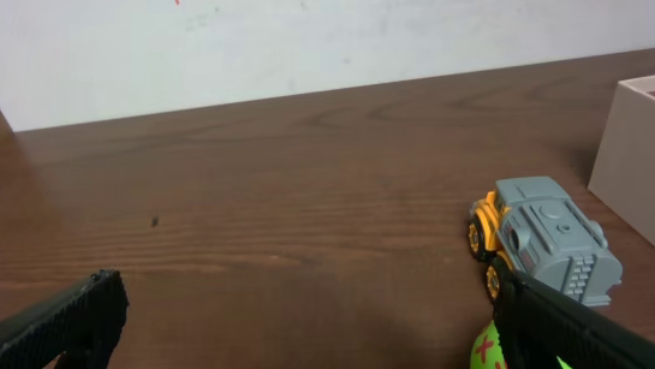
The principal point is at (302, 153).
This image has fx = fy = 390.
### Please report the offset of the green ball from the fingertips as a signed x, y, z triple in centimetres along the camera axes x right, y down, z forward.
(9.7, 7.0, 10.9)

### The grey-and-yellow toy truck's position minus the fingertip position, in camera axes x right, y down, z forward, units of centimetres: what is it?
(13.6, 1.5, 13.1)

